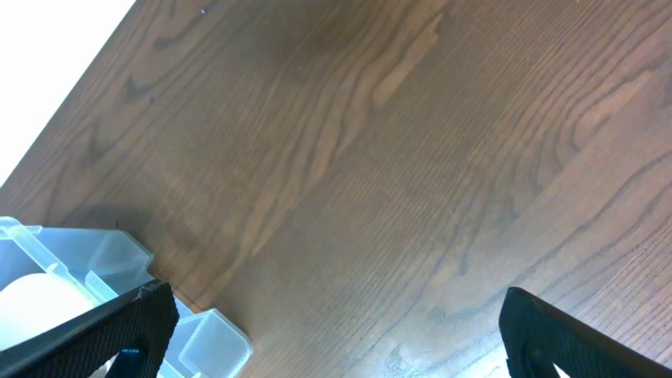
the point at 311,49 observed depth (centimeters): 39.1
which nearer the point at 219,357 vs the point at 544,142: point at 544,142
dist the container at 105,252 to the point at 420,228 (centimeters): 35.2
the container at 105,252 distance from lens (centimeters): 38.4
farther from viewpoint the point at 229,200 vs the point at 453,326: point at 229,200
